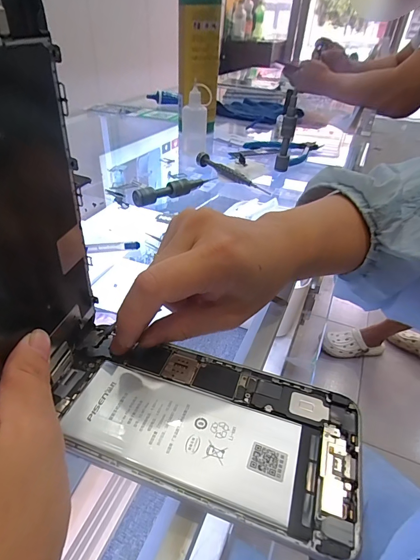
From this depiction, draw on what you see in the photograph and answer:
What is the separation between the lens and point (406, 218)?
27.7 centimetres

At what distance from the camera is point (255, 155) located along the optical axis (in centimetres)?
52.5

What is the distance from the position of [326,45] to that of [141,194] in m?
1.04

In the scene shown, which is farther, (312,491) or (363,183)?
(363,183)

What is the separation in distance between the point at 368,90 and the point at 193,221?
0.88 m

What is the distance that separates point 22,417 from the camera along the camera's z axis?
103 mm

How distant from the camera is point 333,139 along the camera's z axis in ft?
3.72

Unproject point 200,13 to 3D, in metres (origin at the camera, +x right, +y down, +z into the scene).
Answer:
(-0.015, -0.373, 0.514)

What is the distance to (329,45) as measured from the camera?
1.10 meters

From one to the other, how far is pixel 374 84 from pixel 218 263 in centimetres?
89.1

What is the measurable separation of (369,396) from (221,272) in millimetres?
1378

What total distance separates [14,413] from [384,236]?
24.3 cm

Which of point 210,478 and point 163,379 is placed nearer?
point 210,478

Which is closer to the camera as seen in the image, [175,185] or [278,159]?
[175,185]

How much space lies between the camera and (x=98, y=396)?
168 millimetres

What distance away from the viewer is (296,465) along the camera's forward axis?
0.15 metres

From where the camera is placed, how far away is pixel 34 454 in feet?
0.31

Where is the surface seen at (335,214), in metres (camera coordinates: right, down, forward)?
(0.091, -0.047, 0.260)

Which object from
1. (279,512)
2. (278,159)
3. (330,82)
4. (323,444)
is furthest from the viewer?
(330,82)

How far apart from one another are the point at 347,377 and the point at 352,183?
1304 millimetres

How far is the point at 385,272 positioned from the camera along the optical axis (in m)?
0.26

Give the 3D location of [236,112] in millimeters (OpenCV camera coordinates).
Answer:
(53, -344, 744)

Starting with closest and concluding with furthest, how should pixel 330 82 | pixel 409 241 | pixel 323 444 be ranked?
pixel 323 444, pixel 409 241, pixel 330 82
